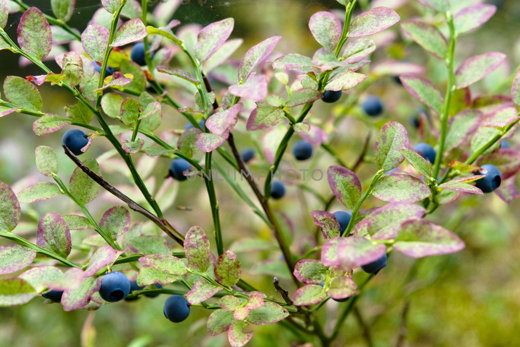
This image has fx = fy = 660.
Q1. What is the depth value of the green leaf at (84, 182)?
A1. 18.5 cm

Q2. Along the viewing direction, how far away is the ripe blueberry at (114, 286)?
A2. 16.7 cm

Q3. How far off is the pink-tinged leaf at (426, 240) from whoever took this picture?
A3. 14.6 cm

